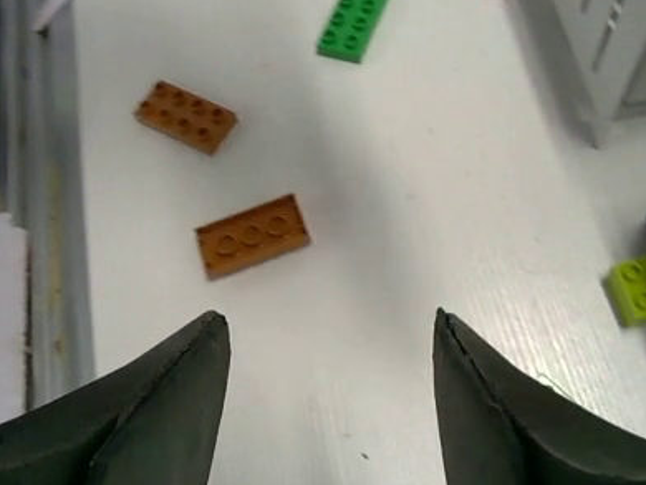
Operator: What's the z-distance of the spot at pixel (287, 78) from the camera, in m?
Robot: roughly 0.442 m
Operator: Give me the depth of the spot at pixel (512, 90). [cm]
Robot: roughly 41.1 cm
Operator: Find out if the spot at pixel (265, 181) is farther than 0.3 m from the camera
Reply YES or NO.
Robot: YES
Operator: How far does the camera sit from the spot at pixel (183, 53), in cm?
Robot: roughly 46.5 cm
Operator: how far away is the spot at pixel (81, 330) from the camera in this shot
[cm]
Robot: roughly 39.4 cm
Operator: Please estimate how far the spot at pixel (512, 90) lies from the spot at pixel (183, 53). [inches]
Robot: roughly 9.0 in
